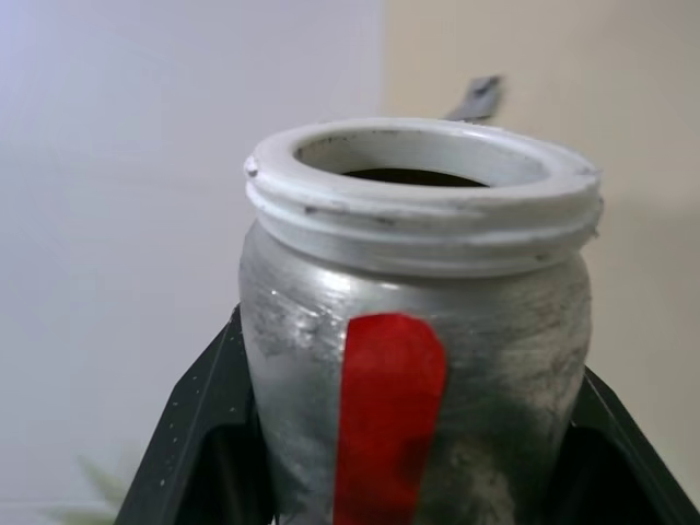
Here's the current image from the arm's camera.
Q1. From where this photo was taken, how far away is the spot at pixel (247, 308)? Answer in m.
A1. ~0.061 m

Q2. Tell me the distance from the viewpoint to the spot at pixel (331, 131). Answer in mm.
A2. ~65 mm

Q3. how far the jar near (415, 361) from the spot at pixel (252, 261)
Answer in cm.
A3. ~2.6 cm

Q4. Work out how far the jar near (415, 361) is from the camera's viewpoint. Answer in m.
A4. ~0.055 m

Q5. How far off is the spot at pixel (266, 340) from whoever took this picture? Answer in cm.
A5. ~5.7 cm

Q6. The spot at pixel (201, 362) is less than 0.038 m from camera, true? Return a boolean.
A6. false

